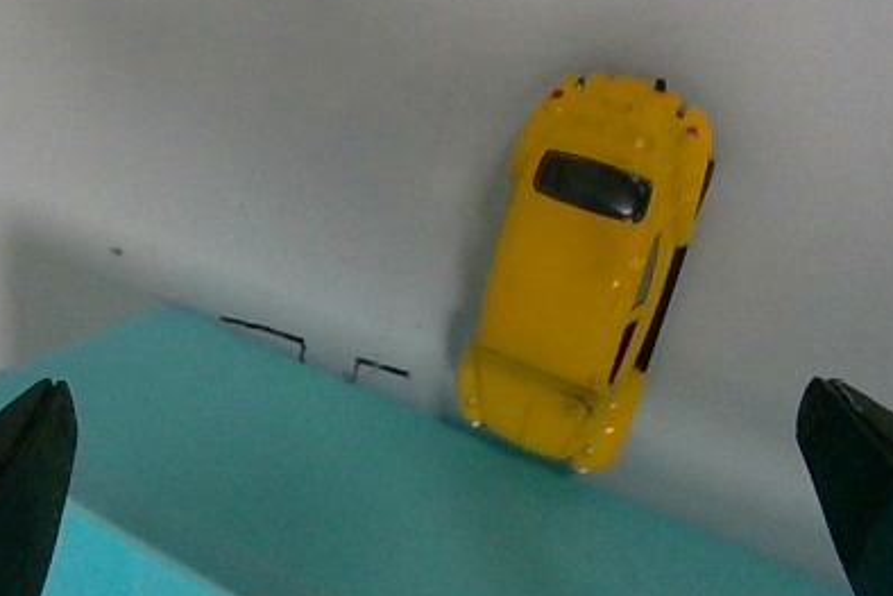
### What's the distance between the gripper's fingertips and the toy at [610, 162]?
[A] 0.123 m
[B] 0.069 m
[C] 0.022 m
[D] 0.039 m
[A] 0.123 m

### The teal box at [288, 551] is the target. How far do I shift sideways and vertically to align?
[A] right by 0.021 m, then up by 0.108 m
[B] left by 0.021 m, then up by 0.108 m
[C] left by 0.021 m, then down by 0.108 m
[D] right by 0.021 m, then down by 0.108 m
[C] left by 0.021 m, then down by 0.108 m

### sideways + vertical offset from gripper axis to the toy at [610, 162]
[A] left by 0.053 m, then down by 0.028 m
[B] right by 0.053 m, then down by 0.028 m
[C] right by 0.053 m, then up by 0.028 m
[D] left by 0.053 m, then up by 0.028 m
[B] right by 0.053 m, then down by 0.028 m

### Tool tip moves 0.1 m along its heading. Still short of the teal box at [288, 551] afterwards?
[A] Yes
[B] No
[B] No

